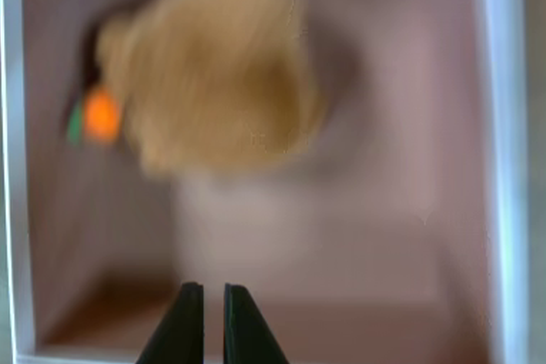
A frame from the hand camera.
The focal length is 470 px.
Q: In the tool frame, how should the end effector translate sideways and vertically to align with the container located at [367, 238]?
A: 8.3 cm to the right, 8.4 cm down.
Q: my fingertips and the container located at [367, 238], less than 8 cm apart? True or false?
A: False.
